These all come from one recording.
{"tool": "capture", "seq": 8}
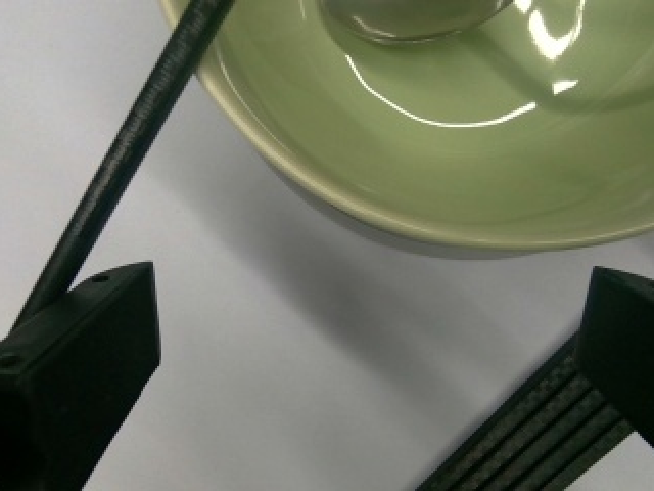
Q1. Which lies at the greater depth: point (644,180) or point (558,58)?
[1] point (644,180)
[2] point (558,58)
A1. 2

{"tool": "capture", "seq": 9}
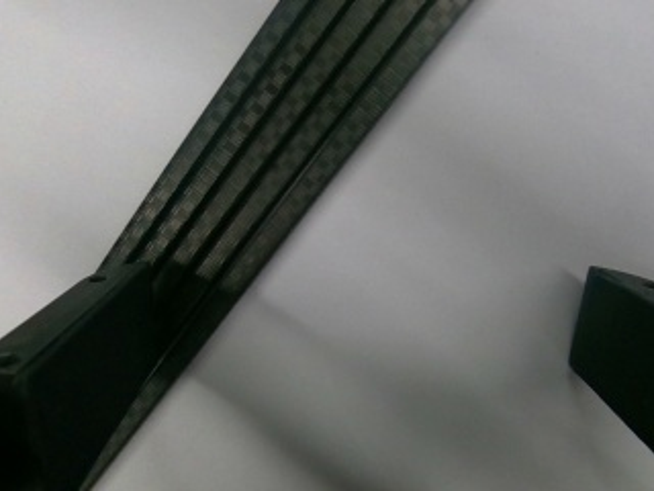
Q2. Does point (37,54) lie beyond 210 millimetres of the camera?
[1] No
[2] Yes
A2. 1

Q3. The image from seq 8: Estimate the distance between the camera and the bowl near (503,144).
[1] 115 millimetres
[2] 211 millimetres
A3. 1

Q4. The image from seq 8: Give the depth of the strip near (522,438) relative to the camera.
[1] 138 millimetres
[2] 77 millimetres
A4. 1

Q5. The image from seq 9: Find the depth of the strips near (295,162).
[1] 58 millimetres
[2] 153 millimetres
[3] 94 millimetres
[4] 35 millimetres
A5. 3

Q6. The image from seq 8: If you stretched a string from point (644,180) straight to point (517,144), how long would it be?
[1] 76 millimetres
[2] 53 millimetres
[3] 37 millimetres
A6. 3

